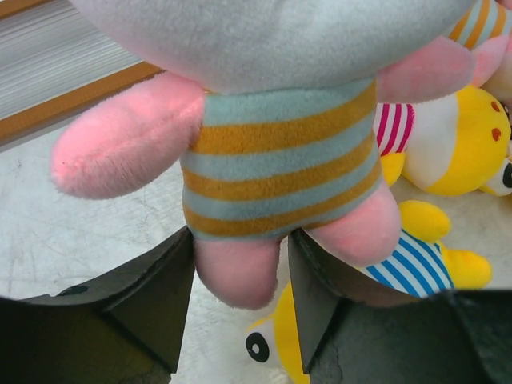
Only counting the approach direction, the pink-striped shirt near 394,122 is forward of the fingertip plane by 15.6 cm.
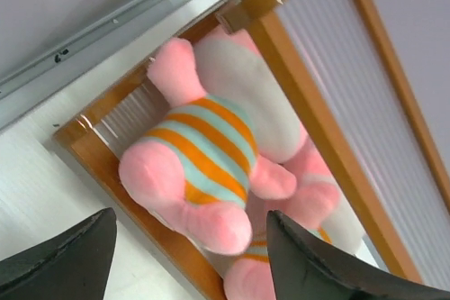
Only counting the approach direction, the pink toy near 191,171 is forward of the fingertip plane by 5.5 cm.
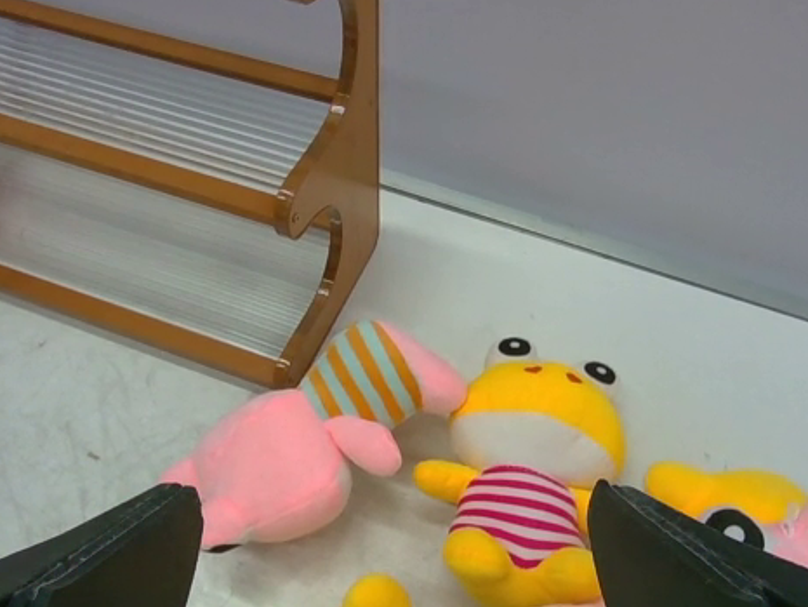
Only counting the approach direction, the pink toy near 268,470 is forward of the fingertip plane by 15.8 cm.
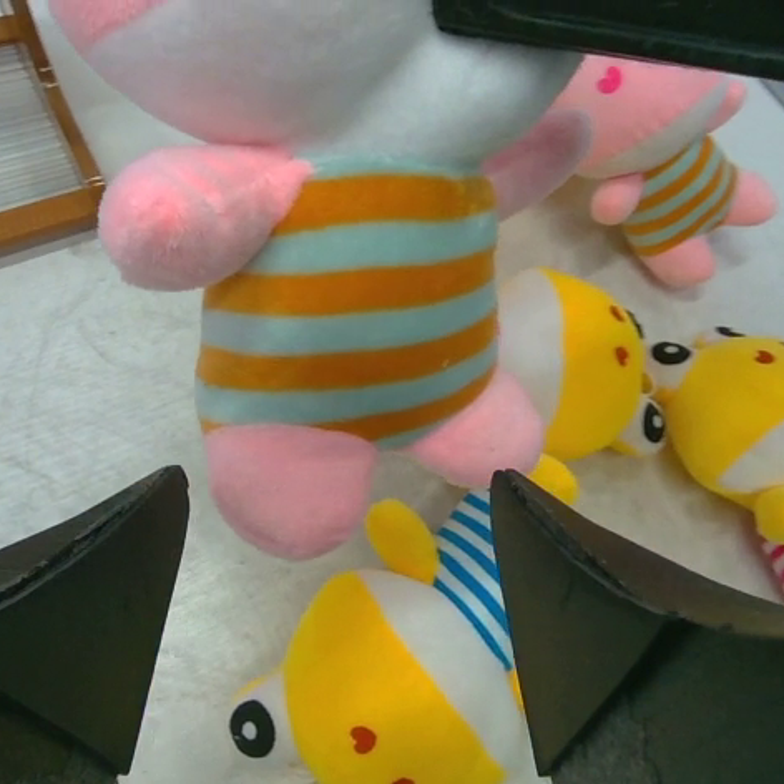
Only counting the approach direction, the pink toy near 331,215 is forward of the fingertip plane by 3.8 cm.
